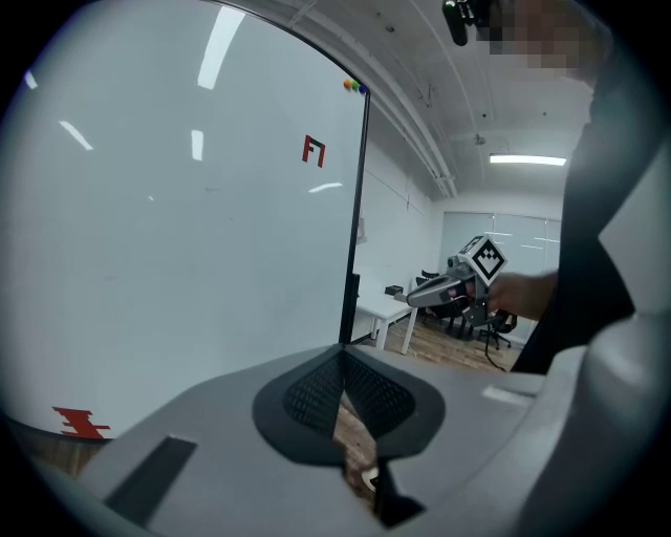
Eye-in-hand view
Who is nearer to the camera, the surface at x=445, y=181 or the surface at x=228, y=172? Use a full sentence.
Between the surface at x=445, y=181 and the surface at x=228, y=172, the lens is nearest to the surface at x=228, y=172.
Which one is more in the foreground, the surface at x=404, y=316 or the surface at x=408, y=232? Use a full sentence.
Of the surface at x=404, y=316 and the surface at x=408, y=232, the shallower in depth is the surface at x=408, y=232.
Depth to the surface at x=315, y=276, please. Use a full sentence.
The camera's distance to the surface at x=315, y=276 comes out to 0.32 metres.
